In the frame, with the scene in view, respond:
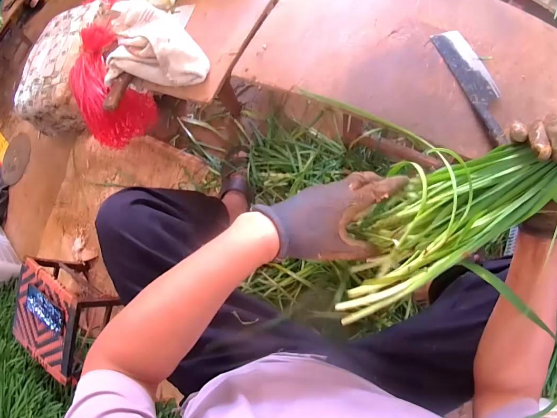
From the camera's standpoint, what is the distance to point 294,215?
321 mm

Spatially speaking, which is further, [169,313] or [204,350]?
[204,350]

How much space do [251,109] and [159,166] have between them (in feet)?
1.137

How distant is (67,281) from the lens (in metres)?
0.952

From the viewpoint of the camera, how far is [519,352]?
0.277 meters

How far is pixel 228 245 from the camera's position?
31.2 cm

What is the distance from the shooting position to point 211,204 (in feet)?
2.195

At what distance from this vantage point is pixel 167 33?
21.54 inches

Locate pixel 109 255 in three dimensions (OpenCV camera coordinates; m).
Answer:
(-0.257, 0.073, 0.438)

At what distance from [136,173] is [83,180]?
0.814 feet

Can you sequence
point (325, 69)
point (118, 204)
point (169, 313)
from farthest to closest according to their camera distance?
1. point (325, 69)
2. point (118, 204)
3. point (169, 313)

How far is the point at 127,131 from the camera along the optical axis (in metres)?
0.757

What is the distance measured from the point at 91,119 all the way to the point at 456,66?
810mm

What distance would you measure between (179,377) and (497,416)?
0.487 meters

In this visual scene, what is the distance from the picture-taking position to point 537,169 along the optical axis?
222 mm

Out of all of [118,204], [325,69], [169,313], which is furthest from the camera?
[325,69]

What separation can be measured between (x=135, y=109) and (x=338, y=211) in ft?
2.089

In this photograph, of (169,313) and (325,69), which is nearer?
(169,313)

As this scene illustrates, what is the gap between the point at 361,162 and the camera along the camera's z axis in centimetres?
86.8

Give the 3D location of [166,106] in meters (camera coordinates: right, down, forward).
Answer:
(-0.390, -0.334, 1.018)

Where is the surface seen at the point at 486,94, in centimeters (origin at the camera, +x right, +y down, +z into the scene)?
(36.1, -19.6, 45.5)

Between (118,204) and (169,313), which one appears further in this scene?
(118,204)

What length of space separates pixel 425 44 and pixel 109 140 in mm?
763
